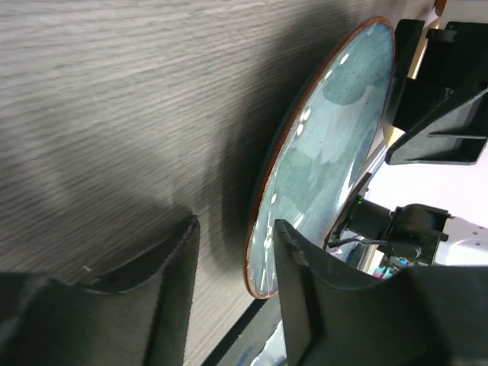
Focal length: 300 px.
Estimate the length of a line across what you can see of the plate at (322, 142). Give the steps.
Actual size ≈ 19.0 cm
Edges: (254, 296), (379, 17)
Size in the image = √((379 − 254)² + (296 − 17)²) = 306 px
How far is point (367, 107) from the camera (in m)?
0.260
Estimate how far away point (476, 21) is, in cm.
23.3
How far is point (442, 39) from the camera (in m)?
0.257
